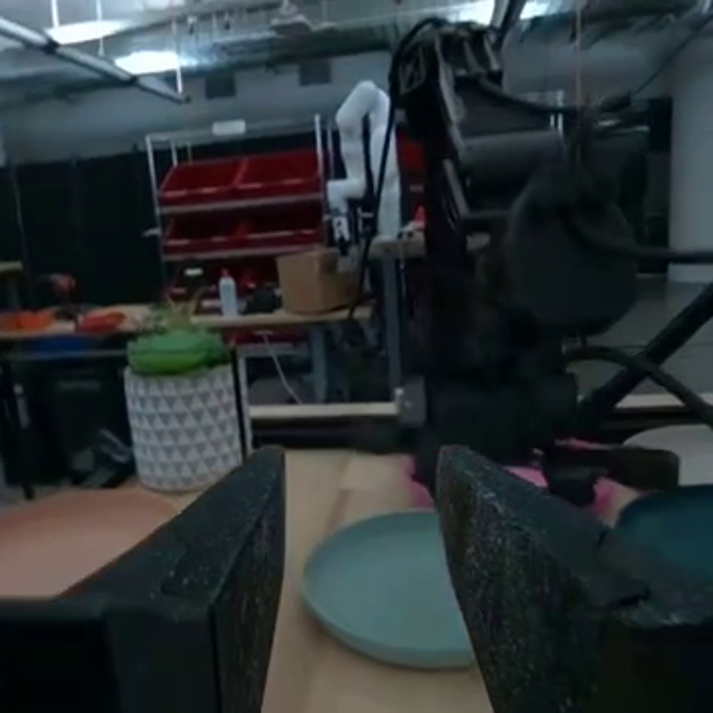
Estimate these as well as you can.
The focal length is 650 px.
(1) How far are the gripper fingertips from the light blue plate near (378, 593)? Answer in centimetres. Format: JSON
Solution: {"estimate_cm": 37.9}
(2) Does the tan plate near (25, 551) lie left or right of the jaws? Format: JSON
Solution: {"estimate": "left"}
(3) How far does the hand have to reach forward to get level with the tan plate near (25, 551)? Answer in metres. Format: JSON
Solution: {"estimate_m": 0.308}
